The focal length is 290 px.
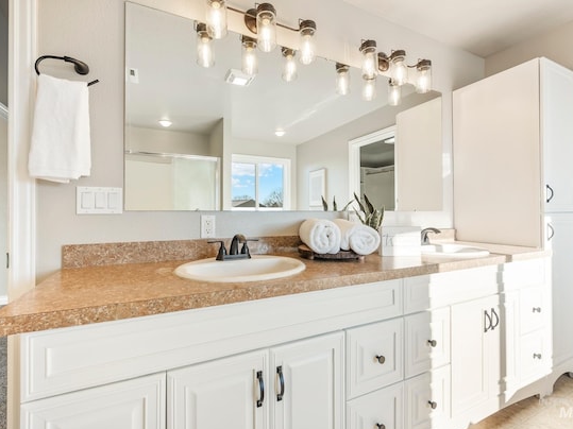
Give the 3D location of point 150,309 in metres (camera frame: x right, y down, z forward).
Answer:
(-0.36, 0.25, 0.77)

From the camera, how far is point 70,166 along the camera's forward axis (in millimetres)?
1062

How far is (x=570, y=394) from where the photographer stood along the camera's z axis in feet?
6.24

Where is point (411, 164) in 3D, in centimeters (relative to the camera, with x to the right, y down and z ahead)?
(90, -37, 215)

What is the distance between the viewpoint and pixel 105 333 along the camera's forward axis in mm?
731

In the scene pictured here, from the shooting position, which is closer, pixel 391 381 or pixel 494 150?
pixel 391 381

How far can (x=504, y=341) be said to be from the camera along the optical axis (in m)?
1.63

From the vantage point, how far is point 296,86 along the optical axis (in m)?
1.68

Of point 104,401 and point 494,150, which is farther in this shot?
point 494,150

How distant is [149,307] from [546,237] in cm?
224

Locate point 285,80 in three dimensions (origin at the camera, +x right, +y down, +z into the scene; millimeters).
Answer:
(-9, -758, 1629)

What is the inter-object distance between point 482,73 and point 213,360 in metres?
3.00

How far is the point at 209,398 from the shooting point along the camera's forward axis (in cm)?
85

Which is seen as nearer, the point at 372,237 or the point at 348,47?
the point at 372,237

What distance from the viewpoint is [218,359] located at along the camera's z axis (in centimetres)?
87

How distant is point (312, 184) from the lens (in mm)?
1749

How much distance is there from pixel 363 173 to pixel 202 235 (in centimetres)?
111

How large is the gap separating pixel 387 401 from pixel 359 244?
65 centimetres

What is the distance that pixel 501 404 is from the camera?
1625 millimetres

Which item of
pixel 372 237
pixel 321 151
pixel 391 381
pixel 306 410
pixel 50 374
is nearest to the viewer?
pixel 50 374

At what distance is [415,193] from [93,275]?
6.62 feet

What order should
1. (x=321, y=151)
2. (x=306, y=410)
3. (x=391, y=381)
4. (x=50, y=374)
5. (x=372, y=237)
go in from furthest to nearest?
1. (x=321, y=151)
2. (x=372, y=237)
3. (x=391, y=381)
4. (x=306, y=410)
5. (x=50, y=374)

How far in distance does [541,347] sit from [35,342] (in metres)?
2.45
